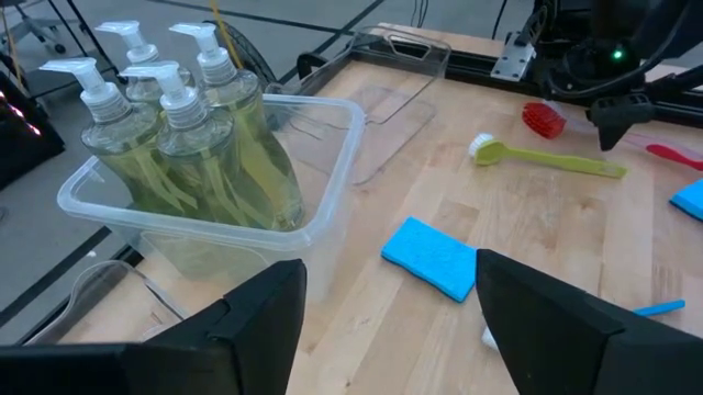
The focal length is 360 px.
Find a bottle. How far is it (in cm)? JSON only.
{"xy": [196, 143], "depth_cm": 26.5}
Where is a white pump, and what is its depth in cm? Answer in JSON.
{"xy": [218, 69], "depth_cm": 29.8}
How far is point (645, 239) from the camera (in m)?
0.40
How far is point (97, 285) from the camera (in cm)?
40.1
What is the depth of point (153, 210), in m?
0.34
